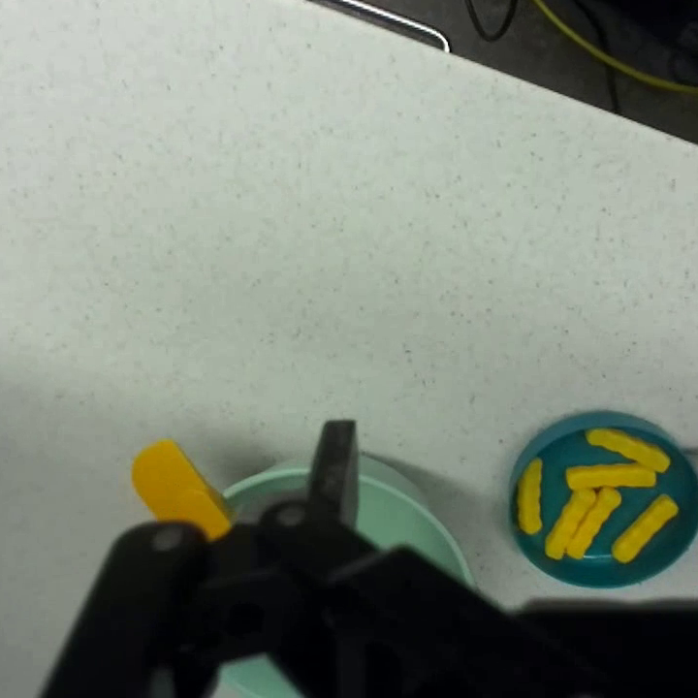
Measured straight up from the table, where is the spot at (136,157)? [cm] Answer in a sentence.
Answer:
The spot at (136,157) is 0.0 centimeters above the table.
